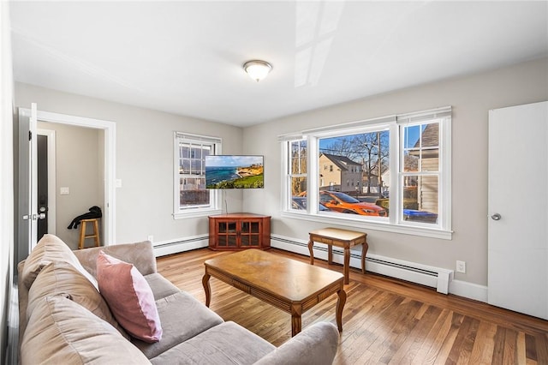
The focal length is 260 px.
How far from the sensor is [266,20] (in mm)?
1827

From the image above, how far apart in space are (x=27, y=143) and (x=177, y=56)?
81.7 inches

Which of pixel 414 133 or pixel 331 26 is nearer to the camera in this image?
pixel 331 26

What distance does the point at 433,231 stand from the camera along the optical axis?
9.68 feet

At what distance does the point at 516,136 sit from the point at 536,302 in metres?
1.52

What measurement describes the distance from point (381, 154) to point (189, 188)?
10.7 feet

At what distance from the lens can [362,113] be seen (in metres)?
3.54

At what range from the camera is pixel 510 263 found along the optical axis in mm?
2432

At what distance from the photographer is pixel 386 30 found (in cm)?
195

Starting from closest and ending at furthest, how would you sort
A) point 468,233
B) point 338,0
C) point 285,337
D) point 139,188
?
1. point 338,0
2. point 285,337
3. point 468,233
4. point 139,188

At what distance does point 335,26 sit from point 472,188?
2216 mm

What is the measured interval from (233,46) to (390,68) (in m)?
1.56

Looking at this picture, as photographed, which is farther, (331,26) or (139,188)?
(139,188)

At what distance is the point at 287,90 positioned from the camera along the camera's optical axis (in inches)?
126

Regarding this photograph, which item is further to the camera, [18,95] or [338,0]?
[18,95]

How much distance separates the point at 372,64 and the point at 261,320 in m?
2.62

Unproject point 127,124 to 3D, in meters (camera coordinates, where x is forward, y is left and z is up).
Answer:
(3.75, 2.16, 0.85)

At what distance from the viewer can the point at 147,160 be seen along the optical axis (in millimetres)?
3982

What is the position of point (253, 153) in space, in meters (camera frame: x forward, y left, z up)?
(5.15, 0.42, 0.58)

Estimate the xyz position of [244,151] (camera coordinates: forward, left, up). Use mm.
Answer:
(5320, 616, 651)

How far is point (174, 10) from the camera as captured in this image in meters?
1.73

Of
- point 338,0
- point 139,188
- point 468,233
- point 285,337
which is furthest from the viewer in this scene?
point 139,188

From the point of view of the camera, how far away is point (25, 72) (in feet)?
8.63
